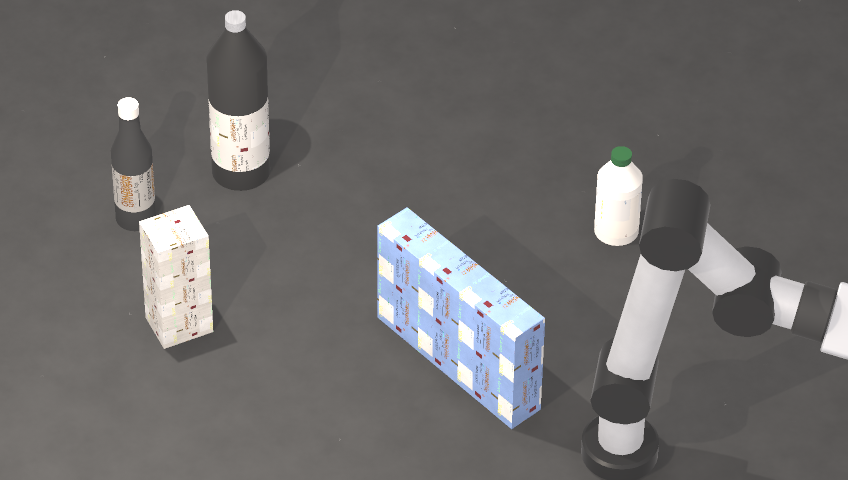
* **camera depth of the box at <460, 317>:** 16.4 feet.
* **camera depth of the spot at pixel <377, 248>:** 16.7 feet.
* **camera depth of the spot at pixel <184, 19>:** 18.5 feet.
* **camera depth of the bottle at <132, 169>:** 17.1 feet.
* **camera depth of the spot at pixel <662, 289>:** 15.5 feet.
